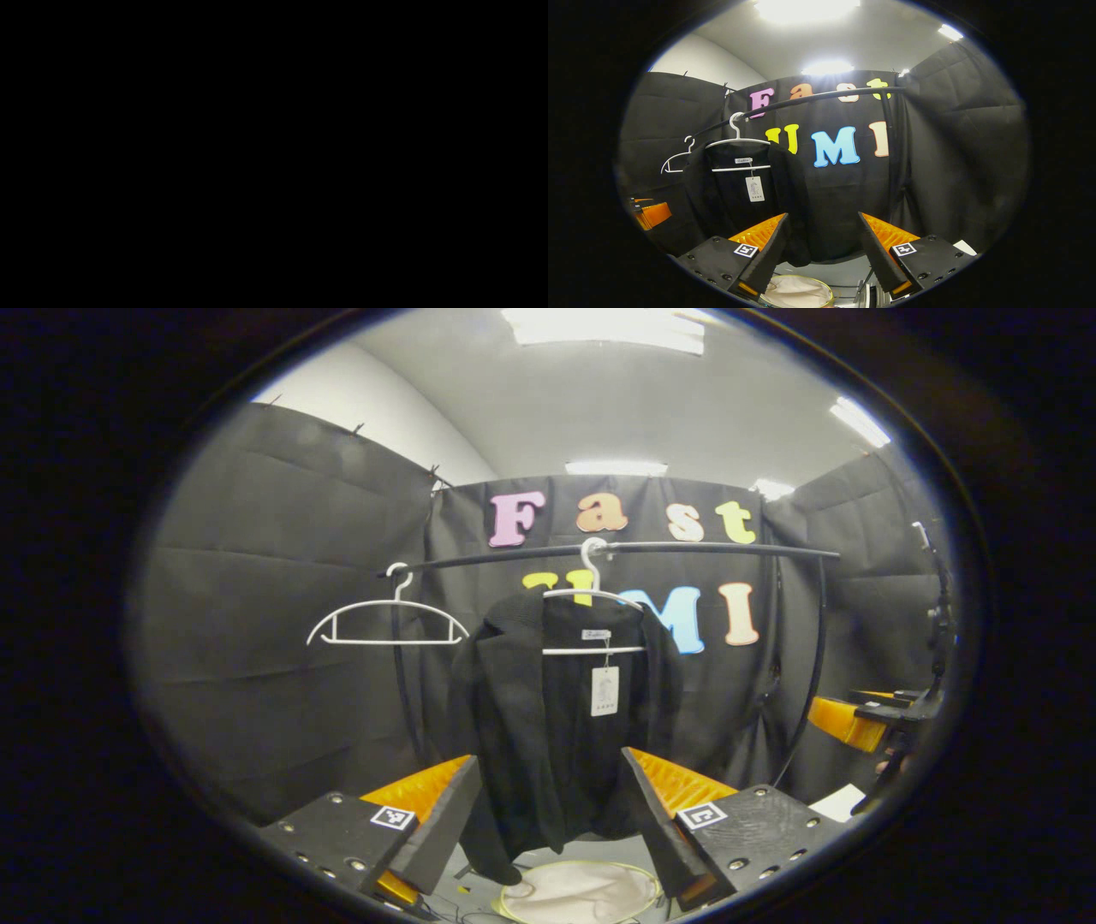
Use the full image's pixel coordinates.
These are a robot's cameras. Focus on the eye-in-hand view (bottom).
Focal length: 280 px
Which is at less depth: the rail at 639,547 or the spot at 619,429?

the rail at 639,547

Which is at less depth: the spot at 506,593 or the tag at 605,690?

the tag at 605,690

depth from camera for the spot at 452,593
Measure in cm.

about 128.3 cm

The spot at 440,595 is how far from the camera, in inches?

about 50.4 in

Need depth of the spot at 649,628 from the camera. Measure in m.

about 0.470 m

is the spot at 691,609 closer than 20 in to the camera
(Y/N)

N

